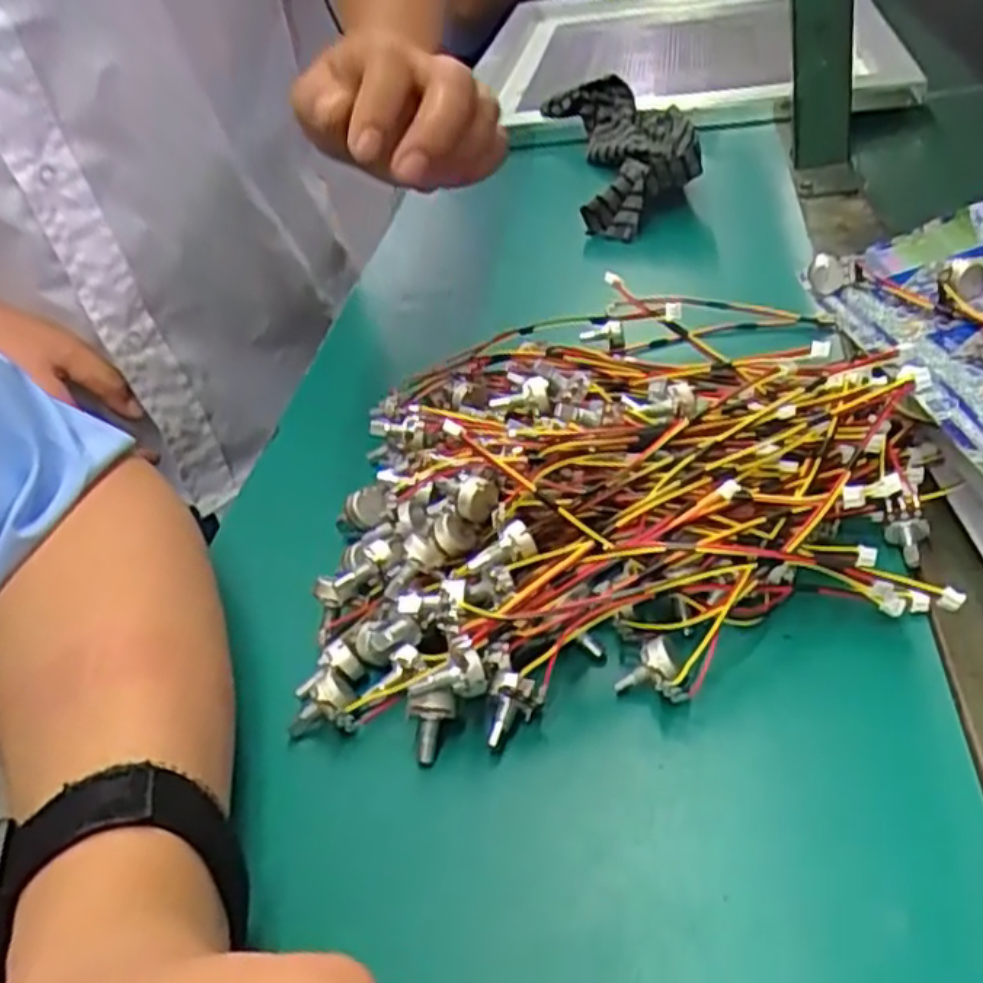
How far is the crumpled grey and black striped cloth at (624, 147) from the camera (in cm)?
71.9
